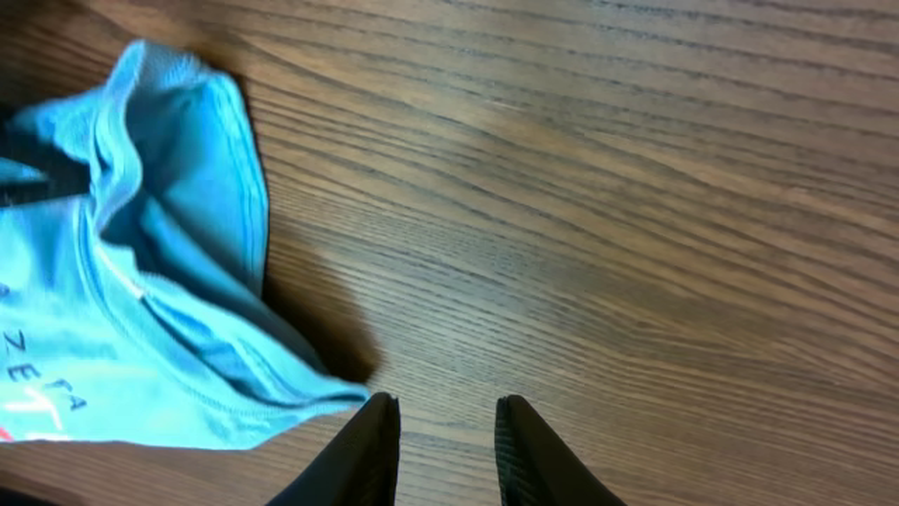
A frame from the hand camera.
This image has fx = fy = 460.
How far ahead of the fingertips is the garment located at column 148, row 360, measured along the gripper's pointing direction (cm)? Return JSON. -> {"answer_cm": 11.0}
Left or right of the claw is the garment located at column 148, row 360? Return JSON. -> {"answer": "left"}
